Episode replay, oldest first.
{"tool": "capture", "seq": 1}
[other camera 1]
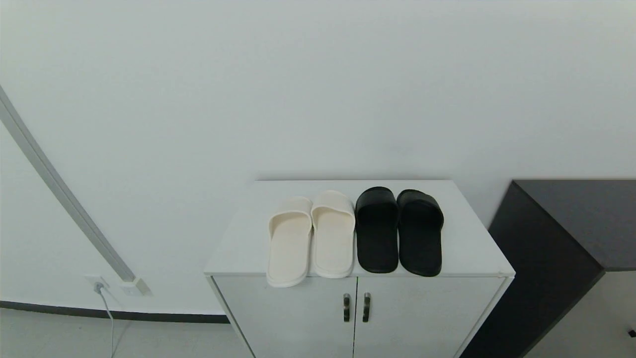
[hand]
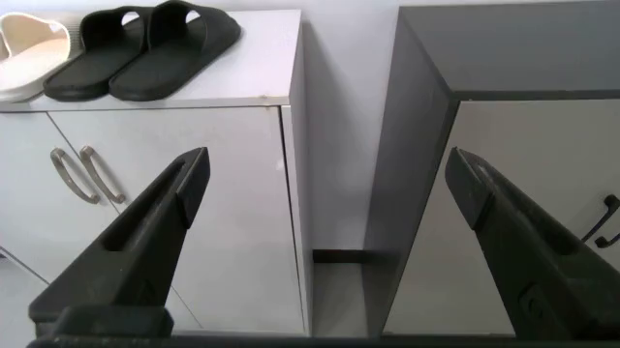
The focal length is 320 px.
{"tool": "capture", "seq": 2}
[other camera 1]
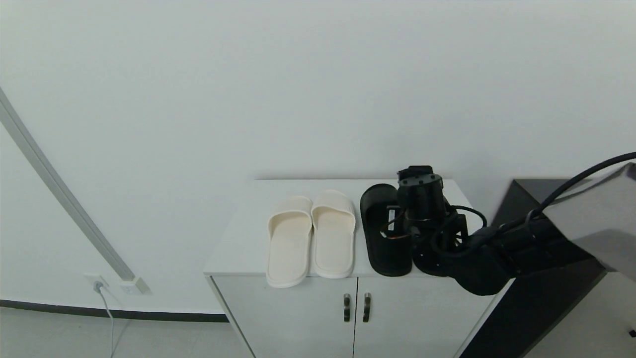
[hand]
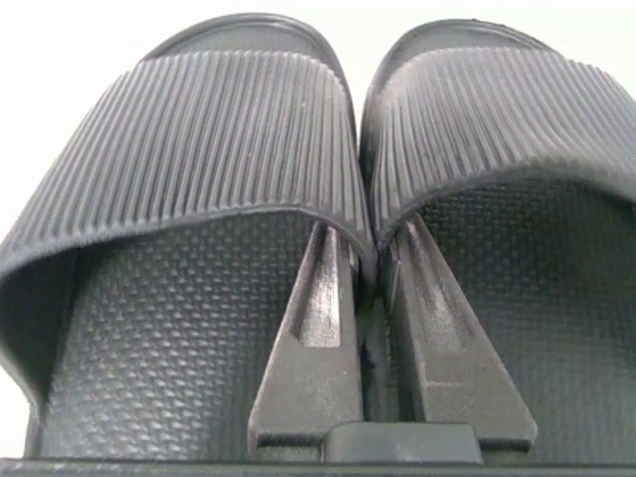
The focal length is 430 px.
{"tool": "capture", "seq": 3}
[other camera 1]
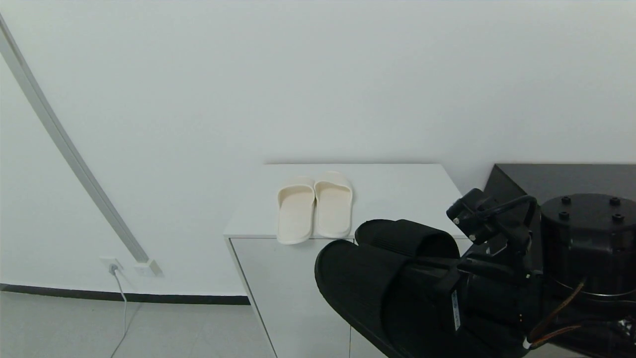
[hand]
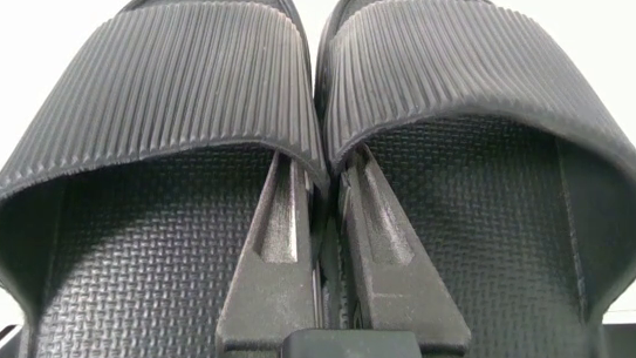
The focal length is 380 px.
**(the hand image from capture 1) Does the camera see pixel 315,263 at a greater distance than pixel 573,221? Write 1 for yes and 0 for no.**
1

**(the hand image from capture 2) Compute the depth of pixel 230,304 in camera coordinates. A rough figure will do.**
approximately 11 cm

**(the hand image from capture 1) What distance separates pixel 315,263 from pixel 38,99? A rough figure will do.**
approximately 81 cm

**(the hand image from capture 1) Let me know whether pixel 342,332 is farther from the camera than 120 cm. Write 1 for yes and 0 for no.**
0

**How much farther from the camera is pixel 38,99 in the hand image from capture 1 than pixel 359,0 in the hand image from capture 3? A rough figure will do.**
23 cm

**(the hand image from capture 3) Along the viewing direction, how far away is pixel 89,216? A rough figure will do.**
approximately 10 cm

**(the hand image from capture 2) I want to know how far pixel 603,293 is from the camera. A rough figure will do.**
approximately 12 cm

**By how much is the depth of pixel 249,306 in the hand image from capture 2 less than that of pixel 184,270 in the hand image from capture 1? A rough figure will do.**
46 cm

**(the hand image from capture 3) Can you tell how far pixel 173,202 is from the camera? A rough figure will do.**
approximately 11 cm

